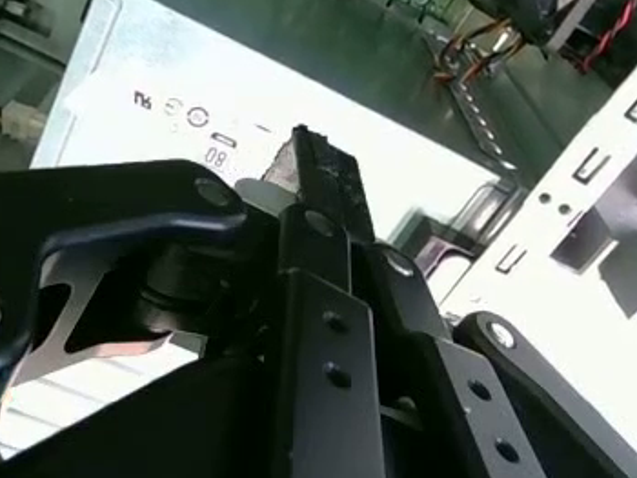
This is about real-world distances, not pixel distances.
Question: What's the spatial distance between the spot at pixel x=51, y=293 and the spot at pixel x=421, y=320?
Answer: 5.5 cm

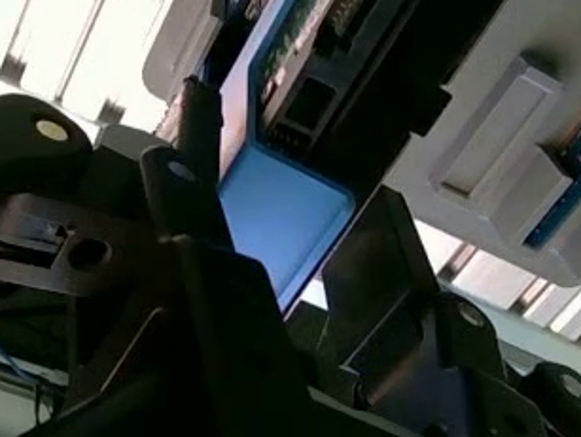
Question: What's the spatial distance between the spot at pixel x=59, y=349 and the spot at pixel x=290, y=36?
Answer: 122.0 cm

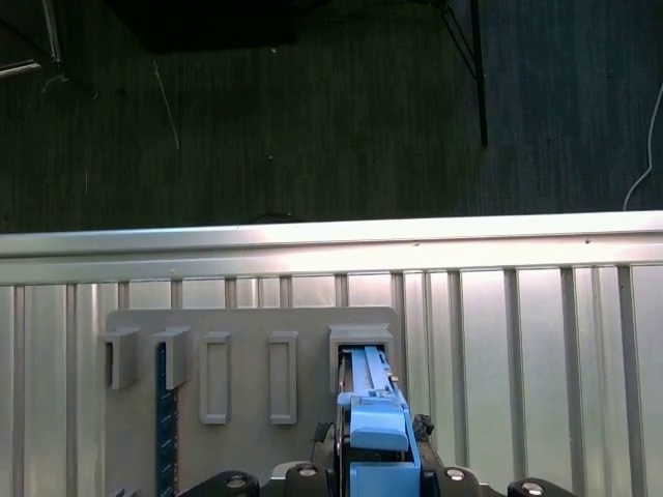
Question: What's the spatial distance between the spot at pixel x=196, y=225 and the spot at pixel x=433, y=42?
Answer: 78.8 cm

